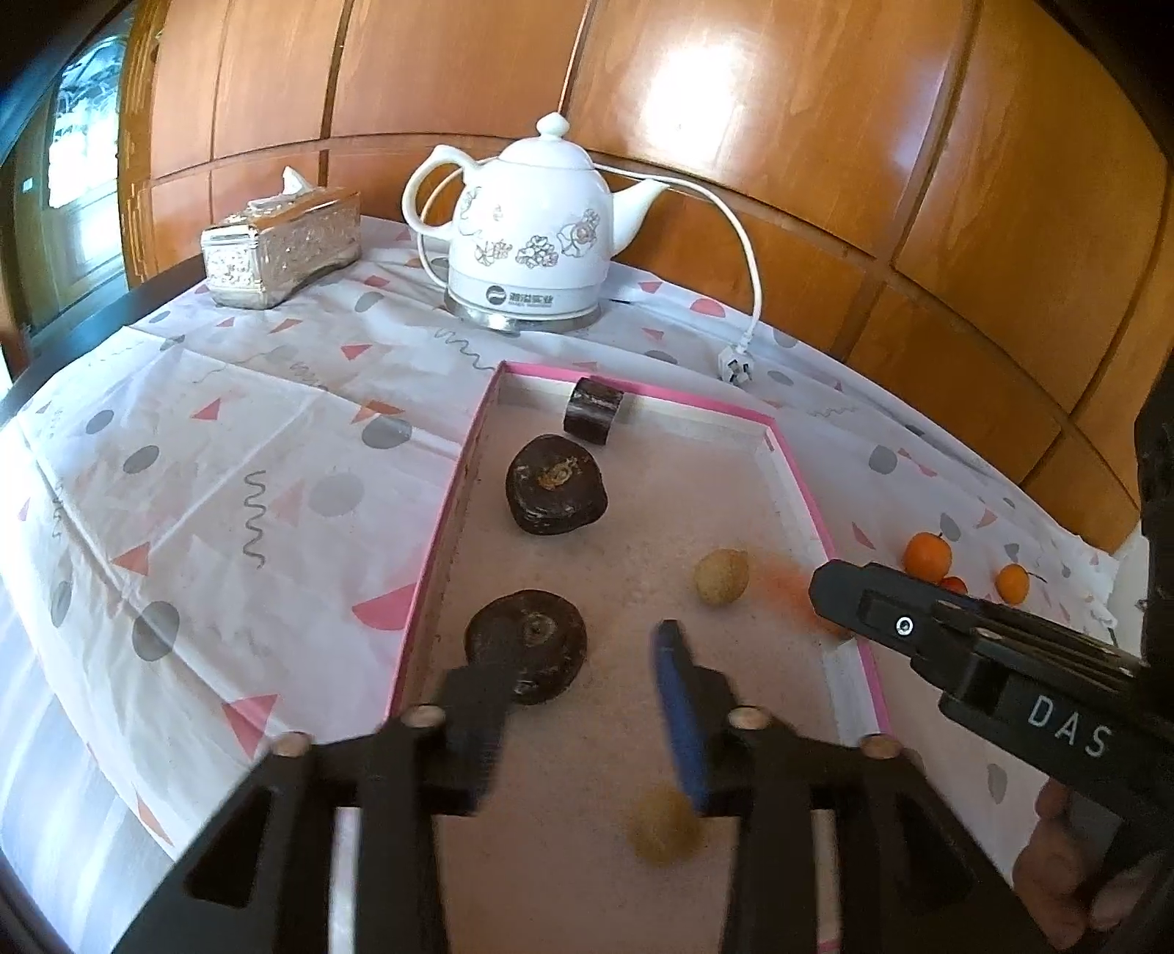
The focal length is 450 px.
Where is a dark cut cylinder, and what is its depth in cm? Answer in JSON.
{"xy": [593, 412], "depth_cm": 24.6}
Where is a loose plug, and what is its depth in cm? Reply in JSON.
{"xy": [736, 364], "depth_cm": 36.8}
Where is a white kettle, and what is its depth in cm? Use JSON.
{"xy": [532, 235], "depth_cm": 30.2}
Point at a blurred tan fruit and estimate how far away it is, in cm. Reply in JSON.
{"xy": [663, 821], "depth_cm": 13.1}
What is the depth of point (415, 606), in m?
0.141
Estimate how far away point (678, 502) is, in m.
0.247
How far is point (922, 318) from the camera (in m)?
0.375
